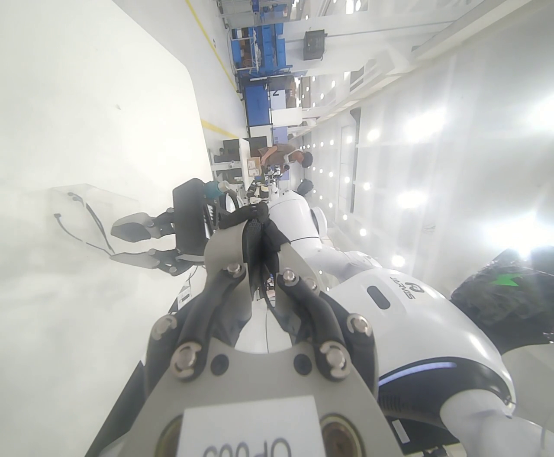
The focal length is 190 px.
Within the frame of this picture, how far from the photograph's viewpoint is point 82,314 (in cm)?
25.5

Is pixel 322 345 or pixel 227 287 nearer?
pixel 322 345

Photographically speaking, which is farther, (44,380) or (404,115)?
(404,115)

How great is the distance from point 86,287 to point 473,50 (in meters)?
5.06

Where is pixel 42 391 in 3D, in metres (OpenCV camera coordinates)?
(-0.240, 0.176, 0.206)

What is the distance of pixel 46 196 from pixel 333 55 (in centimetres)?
576.7

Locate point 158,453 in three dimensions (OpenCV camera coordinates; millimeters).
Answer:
(-26, 54, 46)

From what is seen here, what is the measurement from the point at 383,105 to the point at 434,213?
2745 millimetres

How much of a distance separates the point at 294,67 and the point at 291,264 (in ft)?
19.29

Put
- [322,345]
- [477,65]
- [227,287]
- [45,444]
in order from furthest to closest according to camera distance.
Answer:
[477,65], [45,444], [227,287], [322,345]

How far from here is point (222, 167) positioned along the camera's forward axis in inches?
89.38

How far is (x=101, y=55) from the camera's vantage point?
0.32 meters

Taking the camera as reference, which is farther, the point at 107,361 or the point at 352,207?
the point at 352,207

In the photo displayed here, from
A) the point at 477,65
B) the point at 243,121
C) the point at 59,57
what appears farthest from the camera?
the point at 243,121

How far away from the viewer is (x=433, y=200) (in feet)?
11.87

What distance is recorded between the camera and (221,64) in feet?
12.73

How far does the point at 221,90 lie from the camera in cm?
372.3

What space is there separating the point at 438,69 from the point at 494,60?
0.84 metres

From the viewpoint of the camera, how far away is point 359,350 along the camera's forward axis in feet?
0.22

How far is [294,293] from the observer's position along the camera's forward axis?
3.38 inches

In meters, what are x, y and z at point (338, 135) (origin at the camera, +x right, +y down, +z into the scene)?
(2.269, -2.877, 6.053)

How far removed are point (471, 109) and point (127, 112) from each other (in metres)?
4.55

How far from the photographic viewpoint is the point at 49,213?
8.99 inches
